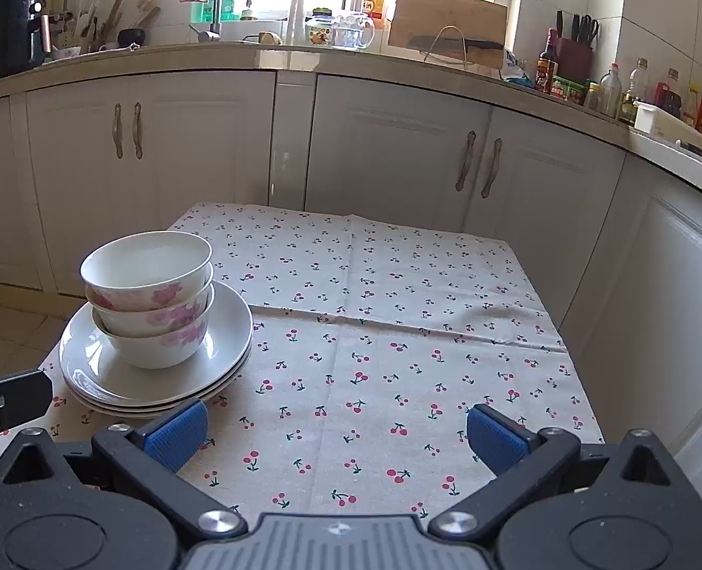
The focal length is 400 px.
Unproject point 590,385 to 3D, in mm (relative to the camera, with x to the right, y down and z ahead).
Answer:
(606, 243, 865)

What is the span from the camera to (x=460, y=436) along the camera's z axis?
1.033 feet

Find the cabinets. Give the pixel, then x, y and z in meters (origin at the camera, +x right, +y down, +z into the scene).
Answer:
[461, 156], at (0.245, -0.289, 0.848)

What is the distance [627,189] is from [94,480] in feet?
3.491

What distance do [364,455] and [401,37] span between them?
117.5cm

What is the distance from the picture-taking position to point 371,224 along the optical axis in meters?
0.667

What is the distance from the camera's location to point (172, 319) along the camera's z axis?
27.3cm

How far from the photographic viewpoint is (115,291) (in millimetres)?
247

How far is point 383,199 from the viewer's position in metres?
0.912

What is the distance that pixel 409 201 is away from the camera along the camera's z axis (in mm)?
912

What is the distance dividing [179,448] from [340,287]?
15.53 inches

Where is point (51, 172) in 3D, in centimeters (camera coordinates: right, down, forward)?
(-83.9, -33.5, 87.9)

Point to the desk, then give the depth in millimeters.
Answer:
[380, 363], 385 millimeters

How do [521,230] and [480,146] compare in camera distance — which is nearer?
[480,146]

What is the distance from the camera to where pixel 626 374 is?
73.1 cm

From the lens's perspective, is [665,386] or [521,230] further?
[521,230]

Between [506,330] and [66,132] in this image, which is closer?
[506,330]

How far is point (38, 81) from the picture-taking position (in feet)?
2.322

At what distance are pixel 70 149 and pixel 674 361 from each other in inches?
58.53
